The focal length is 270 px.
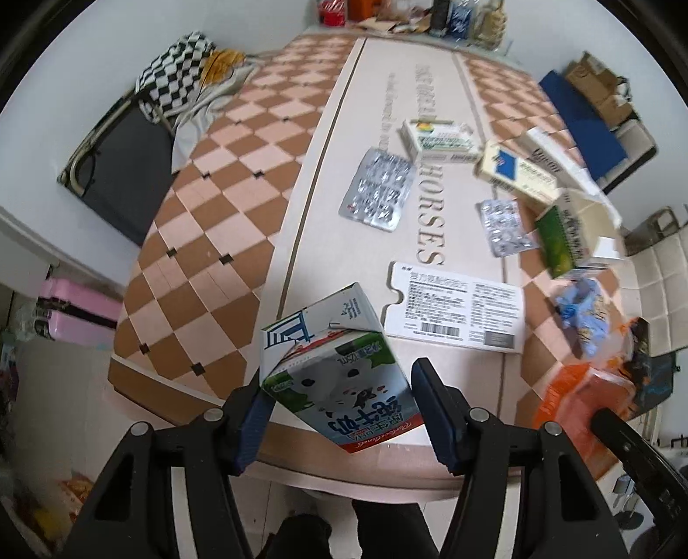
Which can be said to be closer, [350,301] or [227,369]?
[350,301]

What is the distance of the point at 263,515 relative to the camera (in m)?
0.745

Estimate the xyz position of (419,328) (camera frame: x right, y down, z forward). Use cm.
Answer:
(8.2, 5.3, 28.3)

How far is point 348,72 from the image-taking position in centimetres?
46.0

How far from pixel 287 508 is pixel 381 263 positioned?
106.4 centimetres

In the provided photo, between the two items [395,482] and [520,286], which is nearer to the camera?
[395,482]

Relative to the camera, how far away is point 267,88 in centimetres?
45.0

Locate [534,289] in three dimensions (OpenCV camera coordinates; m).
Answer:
(0.251, 0.011, 0.288)

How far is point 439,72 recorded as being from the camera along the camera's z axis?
461 mm

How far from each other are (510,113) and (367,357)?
60.9 cm

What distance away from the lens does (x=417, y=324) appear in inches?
11.18

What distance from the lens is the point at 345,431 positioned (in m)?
0.114

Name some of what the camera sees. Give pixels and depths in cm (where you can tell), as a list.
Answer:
- dark chair (120, 169)
- blue folder (579, 122)
- white-and-green milk carton (338, 380): 9.1 cm
- checkered cloth (177, 78)
- checkered table (203, 266): 31.8 cm
- printed leaflet (456, 310): 28.7 cm

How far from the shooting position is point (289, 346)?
0.093m

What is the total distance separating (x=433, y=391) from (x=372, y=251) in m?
0.238

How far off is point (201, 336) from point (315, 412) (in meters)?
0.248

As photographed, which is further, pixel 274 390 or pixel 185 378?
pixel 185 378

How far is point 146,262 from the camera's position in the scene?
1.066 ft
